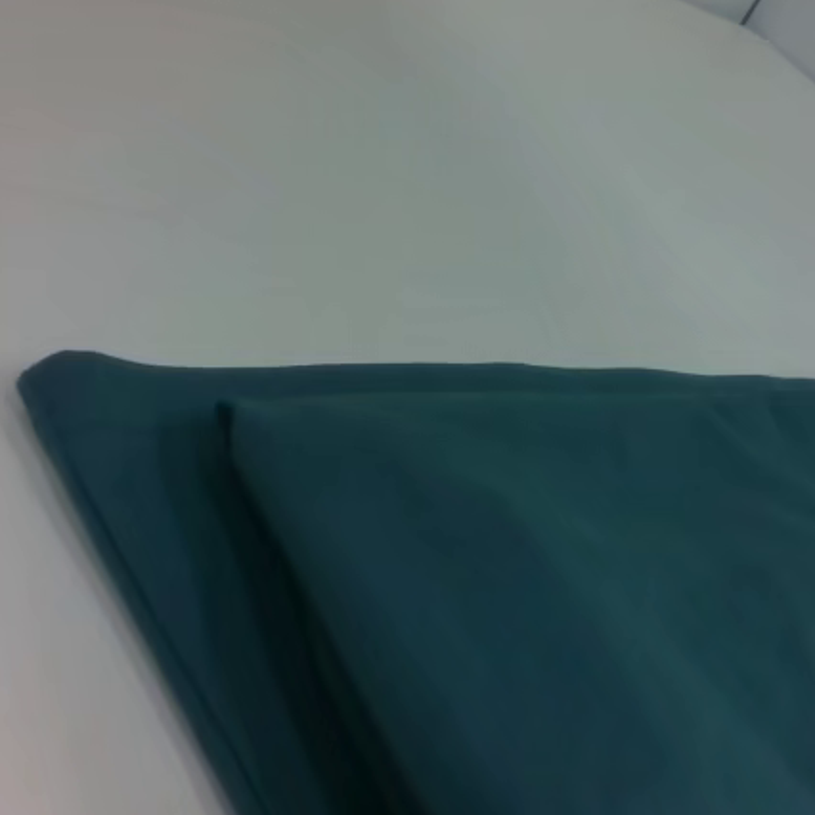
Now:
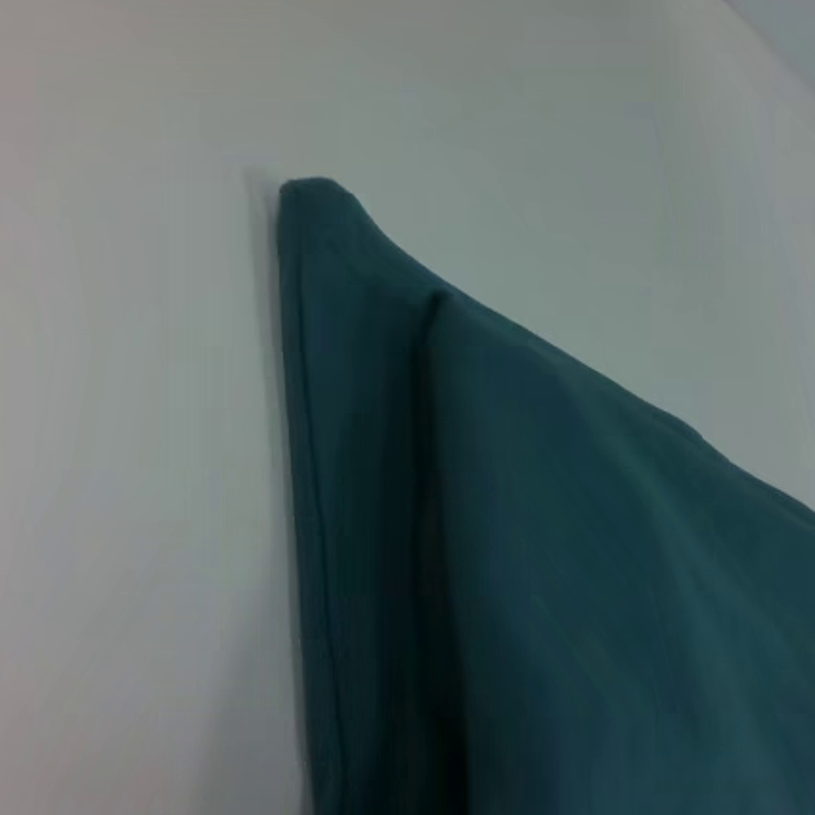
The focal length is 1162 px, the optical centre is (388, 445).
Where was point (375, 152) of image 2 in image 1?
[62, 244]
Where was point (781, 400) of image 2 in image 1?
[610, 298]
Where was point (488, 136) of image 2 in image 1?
[200, 167]
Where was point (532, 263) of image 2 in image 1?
[283, 282]
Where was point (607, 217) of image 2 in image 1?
[362, 192]
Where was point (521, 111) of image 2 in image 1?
[234, 123]
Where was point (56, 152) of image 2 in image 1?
out of view
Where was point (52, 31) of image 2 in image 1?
out of view
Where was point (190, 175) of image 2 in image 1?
out of view
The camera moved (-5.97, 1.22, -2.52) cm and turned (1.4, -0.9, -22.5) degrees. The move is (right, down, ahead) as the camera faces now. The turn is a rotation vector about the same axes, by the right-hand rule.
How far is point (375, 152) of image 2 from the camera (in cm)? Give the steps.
In image 1: (62, 244)
Lens distortion: small
Without the rotation = (62, 244) rotated by (-1.4, 0.9, 22.5) degrees = (178, 168)
Parallax in x = 178 - 375 = -197 px
Pixels from centre = 178 - 388 = -210 px
Depth = (focal length * move right - pixels from centre * move ahead) / parallax = (1162 * (-5.97) - (-210) * (-2.52)) / (-197) = (-6937.14 - 529.2) / (-197) = -7466.34 / (-197) = 37.9 cm
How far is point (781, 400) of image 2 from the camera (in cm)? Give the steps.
In image 1: (610, 298)
Lens distortion: small
Without the rotation = (610, 298) rotated by (-1.4, 0.9, 22.5) degrees = (662, 425)
Parallax in x = 662 - 781 = -119 px
Pixels from centre = 662 - 388 = 274 px
Depth = (focal length * move right - pixels from centre * move ahead) / parallax = (1162 * (-5.97) - 274 * (-2.52)) / (-119) = (-6937.14 - (-690.48)) / (-119) = -6246.66 / (-119) = 52.5 cm
